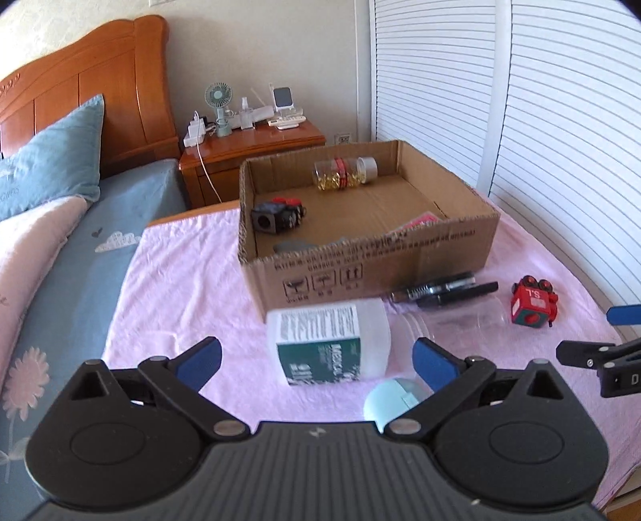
The range from the camera to the spot at pixel (144, 289) is 32.6 cm.
The distance separating the spot at pixel (144, 289) and the spot at pixel (275, 21) is roughly 119.1 cm.
Looking at the spot at pixel (474, 232) and the spot at pixel (379, 45), the camera sits closer to the spot at pixel (474, 232).
